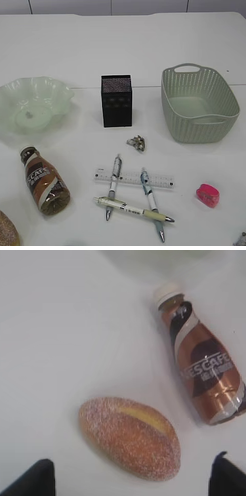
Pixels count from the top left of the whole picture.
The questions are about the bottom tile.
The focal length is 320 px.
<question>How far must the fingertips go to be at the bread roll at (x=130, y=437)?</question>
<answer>16.1 cm</answer>
